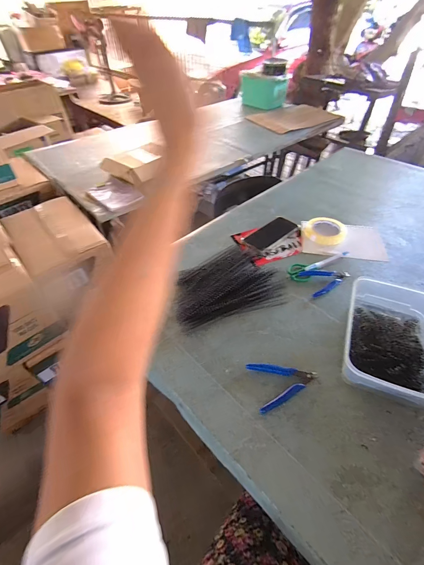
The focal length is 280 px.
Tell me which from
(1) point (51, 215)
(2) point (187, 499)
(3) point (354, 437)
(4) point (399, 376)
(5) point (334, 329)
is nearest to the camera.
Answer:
(3) point (354, 437)

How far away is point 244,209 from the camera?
0.903 metres

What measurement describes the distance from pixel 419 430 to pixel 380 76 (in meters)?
2.539

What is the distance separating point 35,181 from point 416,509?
1707mm

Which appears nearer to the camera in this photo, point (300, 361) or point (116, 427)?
point (116, 427)

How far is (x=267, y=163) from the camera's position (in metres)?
2.615

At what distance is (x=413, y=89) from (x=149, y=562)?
2594 mm

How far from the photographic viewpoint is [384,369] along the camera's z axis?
48.8 centimetres

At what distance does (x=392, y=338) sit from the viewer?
0.537 m

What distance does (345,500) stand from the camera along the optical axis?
38.5 cm

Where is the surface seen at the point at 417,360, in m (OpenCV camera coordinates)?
(0.362, 0.138, 0.488)

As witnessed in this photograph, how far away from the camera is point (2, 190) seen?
1298mm

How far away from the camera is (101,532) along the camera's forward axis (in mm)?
153

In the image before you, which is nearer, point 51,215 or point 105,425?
point 105,425

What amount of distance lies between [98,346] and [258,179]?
42.13 inches

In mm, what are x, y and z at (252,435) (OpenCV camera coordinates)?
(64, 242, 438)

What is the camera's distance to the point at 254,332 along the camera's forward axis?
1.879 ft

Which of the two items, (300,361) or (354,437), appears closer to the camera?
(354,437)

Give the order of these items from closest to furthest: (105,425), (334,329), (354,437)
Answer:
(105,425)
(354,437)
(334,329)

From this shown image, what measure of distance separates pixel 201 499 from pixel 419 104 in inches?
97.95

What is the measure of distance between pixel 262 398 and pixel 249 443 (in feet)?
0.241

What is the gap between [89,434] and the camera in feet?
0.635

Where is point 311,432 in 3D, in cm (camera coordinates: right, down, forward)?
(15.8, 23.7, 43.8)
